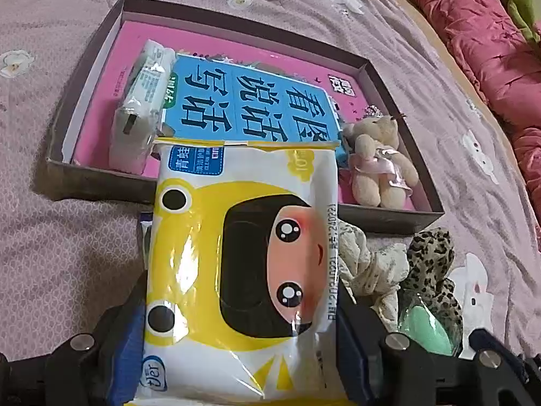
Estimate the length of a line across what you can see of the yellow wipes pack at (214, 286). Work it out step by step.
True size ≈ 6.1 cm
Edges: (147, 286), (337, 286)
Size in pixels = 337 - 147 = 190 px
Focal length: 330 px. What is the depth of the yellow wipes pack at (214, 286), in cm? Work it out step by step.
Distance = focal length * true size / size in pixels = 330 * 6.1 / 190 = 10.6 cm
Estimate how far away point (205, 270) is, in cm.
10.7
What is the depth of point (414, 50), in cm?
54.3
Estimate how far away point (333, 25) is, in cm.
42.3
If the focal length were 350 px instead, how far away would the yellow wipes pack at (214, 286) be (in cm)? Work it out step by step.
Distance = focal length * true size / size in pixels = 350 * 6.1 / 190 = 11.2 cm
